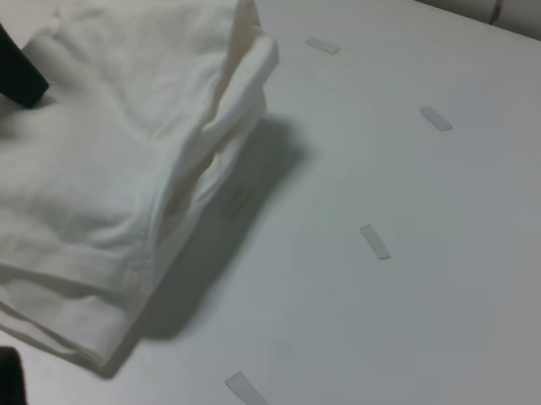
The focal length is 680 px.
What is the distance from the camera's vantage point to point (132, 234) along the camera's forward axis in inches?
14.90

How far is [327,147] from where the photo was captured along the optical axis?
0.520 m

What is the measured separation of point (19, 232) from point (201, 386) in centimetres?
14.0

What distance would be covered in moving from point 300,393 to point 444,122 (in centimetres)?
27.3

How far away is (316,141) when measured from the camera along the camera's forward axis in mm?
524

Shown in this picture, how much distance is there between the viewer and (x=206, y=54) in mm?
439

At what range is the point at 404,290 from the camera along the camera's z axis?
42.7 centimetres

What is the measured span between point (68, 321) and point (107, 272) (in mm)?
36

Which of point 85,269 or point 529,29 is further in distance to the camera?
point 529,29

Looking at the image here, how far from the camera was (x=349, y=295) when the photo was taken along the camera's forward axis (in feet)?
1.383

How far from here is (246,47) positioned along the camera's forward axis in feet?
1.474

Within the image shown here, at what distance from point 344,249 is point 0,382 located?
351 millimetres

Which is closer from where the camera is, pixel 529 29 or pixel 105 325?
pixel 105 325

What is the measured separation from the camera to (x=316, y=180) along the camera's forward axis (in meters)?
0.493

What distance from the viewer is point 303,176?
496 mm

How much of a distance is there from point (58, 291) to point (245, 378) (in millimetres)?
116

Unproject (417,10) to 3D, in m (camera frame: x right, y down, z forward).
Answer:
(0.140, -0.183, 0.666)

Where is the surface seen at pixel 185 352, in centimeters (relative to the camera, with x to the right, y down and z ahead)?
(-4.8, 8.5, 38.7)

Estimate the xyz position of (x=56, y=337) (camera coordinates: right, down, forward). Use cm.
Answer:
(-12.0, 7.6, 38.5)

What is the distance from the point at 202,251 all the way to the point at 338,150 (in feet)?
0.454
